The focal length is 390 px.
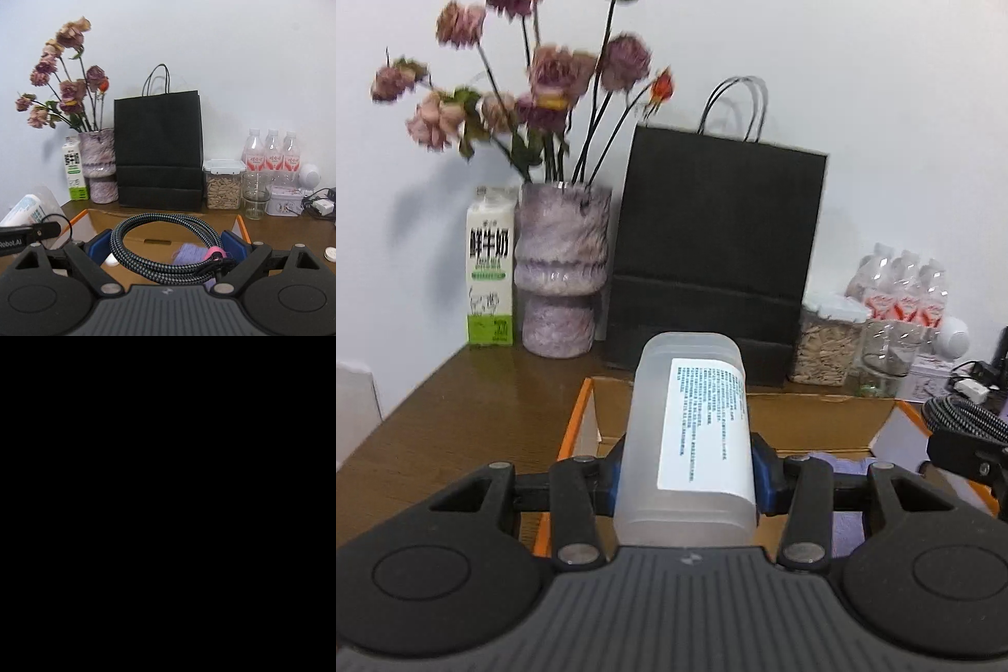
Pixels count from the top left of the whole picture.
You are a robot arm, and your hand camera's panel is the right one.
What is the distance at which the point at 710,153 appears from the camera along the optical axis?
45.1 cm

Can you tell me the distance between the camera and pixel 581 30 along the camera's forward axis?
0.468 m

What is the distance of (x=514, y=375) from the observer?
1.557ft

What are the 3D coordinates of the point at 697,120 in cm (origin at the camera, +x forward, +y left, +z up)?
(52.4, -3.4, 32.9)

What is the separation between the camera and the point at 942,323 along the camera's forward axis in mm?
583

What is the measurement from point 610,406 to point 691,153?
323 mm

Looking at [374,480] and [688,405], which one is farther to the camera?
[374,480]

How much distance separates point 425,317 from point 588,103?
487 mm

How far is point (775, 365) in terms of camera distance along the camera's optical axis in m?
0.526

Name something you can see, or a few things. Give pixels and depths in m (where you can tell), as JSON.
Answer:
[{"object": "translucent bottle", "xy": [690, 438], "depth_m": 0.113}, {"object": "brown table", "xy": [452, 413], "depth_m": 0.375}, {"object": "dried flowers", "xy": [531, 97], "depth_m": 0.331}, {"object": "water bottles", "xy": [901, 295]}, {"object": "white wall", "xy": [928, 128], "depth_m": 0.500}]

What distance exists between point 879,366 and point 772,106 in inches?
17.17

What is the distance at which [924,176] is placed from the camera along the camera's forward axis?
533 millimetres

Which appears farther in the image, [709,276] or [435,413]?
[709,276]

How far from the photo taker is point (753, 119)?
1.710 ft

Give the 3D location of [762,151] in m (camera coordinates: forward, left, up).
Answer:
(0.444, -0.113, 0.235)

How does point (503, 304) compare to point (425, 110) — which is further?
point (503, 304)

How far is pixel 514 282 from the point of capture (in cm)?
53.2

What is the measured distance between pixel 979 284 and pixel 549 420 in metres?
0.804
